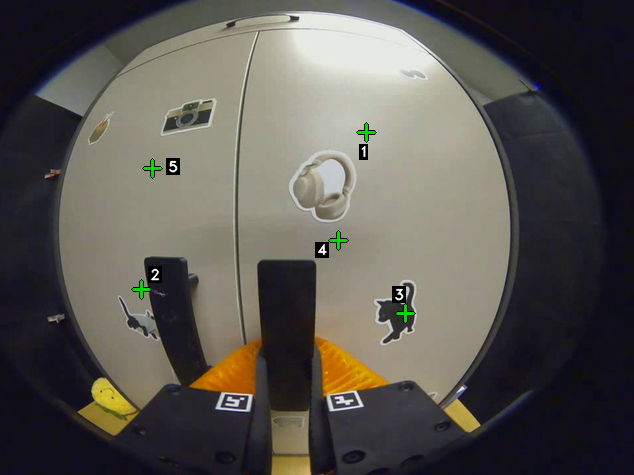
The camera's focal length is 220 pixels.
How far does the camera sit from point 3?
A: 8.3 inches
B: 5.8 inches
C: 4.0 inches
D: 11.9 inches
B
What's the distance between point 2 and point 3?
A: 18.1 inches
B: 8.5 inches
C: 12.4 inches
B
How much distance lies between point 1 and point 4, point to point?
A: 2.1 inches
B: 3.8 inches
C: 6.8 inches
B
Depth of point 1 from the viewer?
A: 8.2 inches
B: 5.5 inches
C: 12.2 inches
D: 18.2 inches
B
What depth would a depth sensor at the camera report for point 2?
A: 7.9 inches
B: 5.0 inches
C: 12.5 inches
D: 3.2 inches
B
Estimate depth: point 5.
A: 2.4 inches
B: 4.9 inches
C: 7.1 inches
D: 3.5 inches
B
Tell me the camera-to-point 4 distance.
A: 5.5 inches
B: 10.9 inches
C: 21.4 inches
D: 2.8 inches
A
